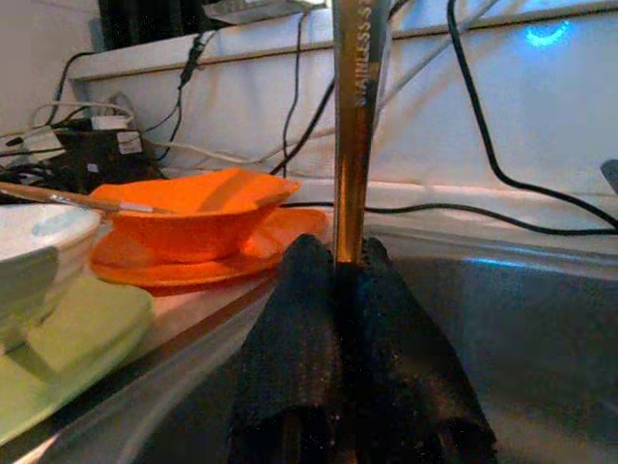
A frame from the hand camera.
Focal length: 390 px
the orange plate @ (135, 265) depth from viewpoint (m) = 0.320
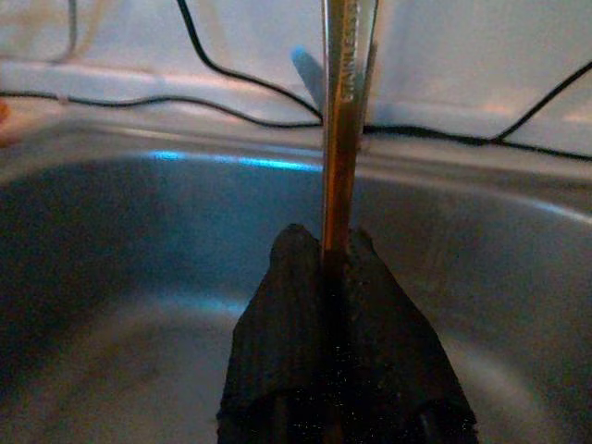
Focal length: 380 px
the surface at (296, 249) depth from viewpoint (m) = 0.080
